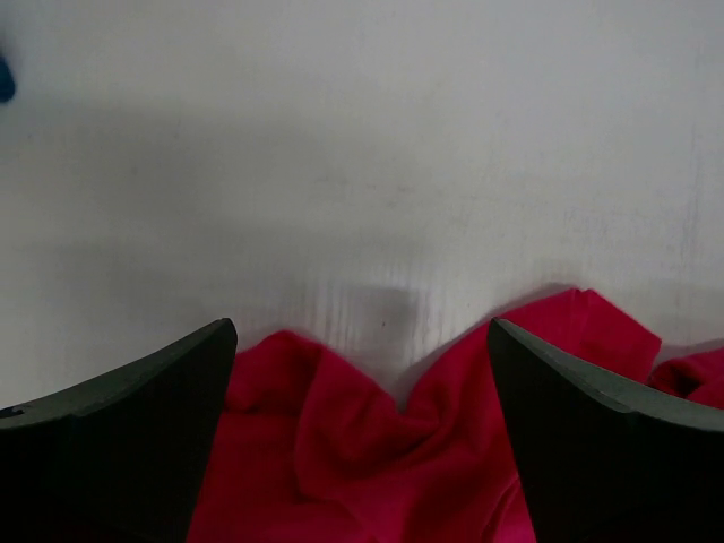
- Between the point at x=627, y=19 and the point at x=127, y=514, which is nearer the lens?
Options: the point at x=627, y=19 | the point at x=127, y=514
- the point at x=127, y=514
- Give the 3D distance separating the point at x=531, y=485 and the point at x=649, y=171.
Options: 17.5 cm | 26.9 cm
- 17.5 cm
- How far away does the point at x=649, y=171 sit from the point where this was shot?
Options: 4.5 cm | 2.0 cm | 21.6 cm | 9.8 cm
- 21.6 cm
- From the camera, how far is the point at x=665, y=311?
Options: 21.6 cm | 13.5 cm | 8.4 cm
- 21.6 cm
